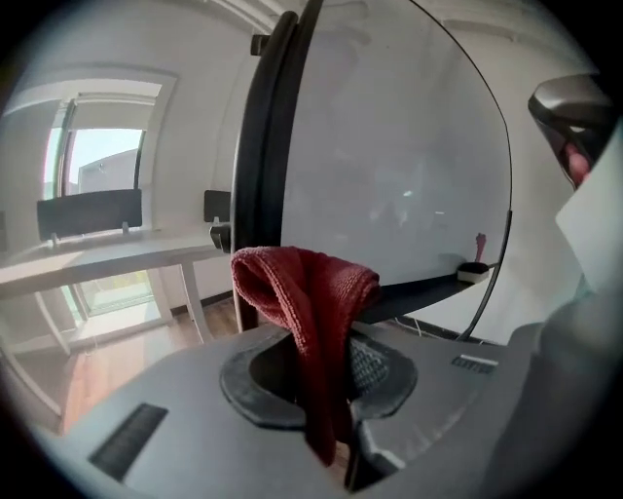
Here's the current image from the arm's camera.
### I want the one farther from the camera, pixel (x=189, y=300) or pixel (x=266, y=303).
pixel (x=189, y=300)

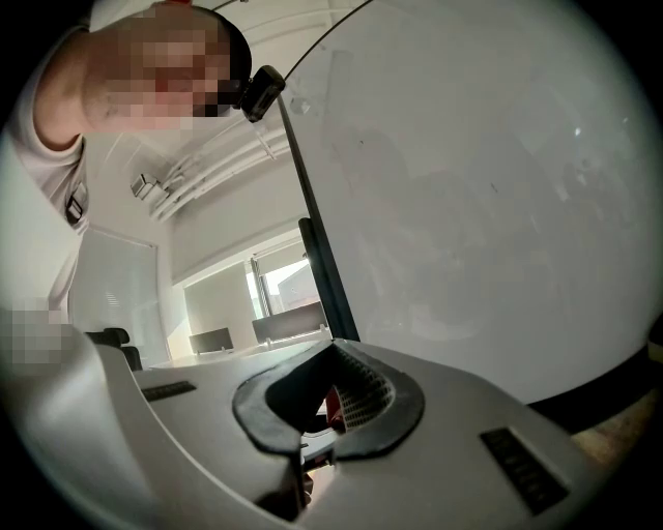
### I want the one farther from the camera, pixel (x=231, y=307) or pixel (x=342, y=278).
pixel (x=231, y=307)

